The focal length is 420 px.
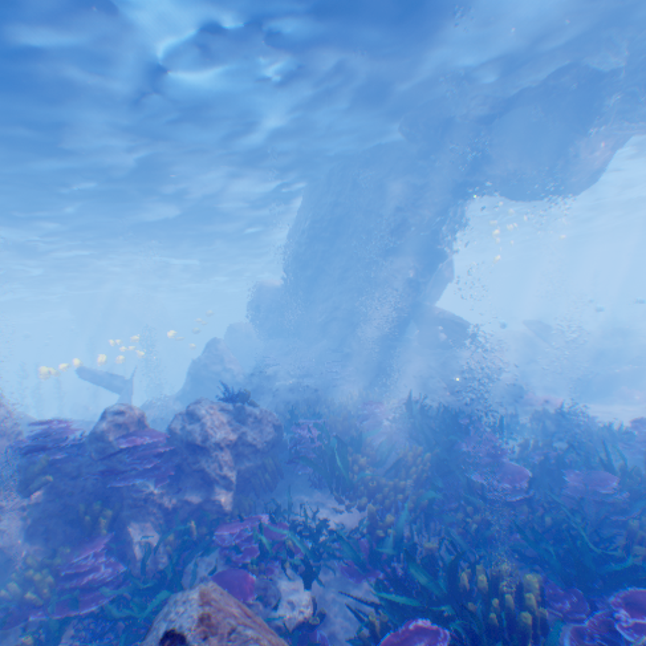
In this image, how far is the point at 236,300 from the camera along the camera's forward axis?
71.3m

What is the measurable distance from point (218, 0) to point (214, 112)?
4.84 meters

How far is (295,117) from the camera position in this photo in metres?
16.1

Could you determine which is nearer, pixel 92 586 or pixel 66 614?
pixel 66 614

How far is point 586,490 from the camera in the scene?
29.6ft

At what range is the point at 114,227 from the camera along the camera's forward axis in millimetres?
25791

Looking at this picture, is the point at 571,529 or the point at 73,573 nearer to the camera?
the point at 73,573

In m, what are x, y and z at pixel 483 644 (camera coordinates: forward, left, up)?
(5.20, -1.98, -3.99)

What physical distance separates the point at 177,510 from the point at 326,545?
9.78 ft

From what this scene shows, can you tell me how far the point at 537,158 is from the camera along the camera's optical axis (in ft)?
59.0

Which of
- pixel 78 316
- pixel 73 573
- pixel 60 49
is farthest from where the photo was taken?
pixel 78 316

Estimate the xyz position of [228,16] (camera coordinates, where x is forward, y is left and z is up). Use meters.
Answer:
(10.90, 2.40, 7.72)

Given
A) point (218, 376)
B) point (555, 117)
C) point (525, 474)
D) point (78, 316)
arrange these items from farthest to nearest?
1. point (78, 316)
2. point (218, 376)
3. point (555, 117)
4. point (525, 474)

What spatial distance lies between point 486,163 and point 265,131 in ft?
29.2

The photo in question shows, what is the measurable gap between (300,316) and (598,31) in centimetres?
1694

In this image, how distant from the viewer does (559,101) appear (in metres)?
15.0

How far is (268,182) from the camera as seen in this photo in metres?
22.0

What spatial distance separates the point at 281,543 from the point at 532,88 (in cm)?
1537

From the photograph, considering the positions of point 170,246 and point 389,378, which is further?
point 170,246

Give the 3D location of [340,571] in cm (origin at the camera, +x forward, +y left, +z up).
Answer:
(736, -29, -437)

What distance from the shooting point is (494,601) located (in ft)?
18.8

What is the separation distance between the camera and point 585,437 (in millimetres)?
13148

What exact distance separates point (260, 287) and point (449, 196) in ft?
40.8
